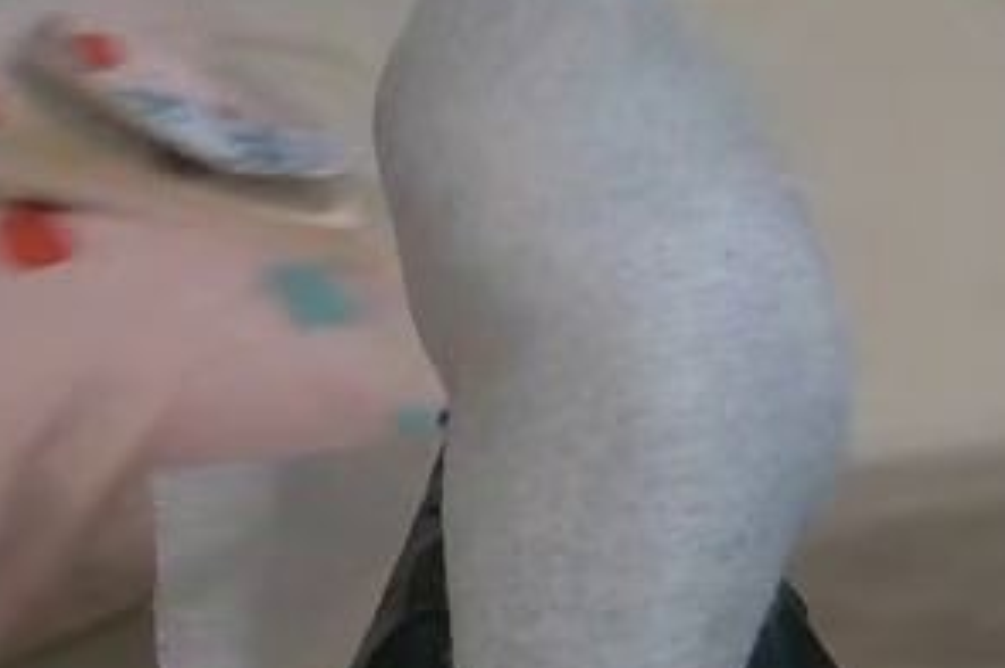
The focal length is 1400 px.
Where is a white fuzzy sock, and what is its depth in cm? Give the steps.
Position in the image: (614, 270)
Endpoints: (448, 524), (824, 485)
Size in pixels = √((824 - 448)² + (524 - 485)²) = 378 px
Actual size ≈ 1.8 cm
Depth = focal length · actual size / size in pixels = 1400 · 1.8 / 378 = 6.7 cm
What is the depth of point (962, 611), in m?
0.811
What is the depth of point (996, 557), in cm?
79.5
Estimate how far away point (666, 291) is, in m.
0.066
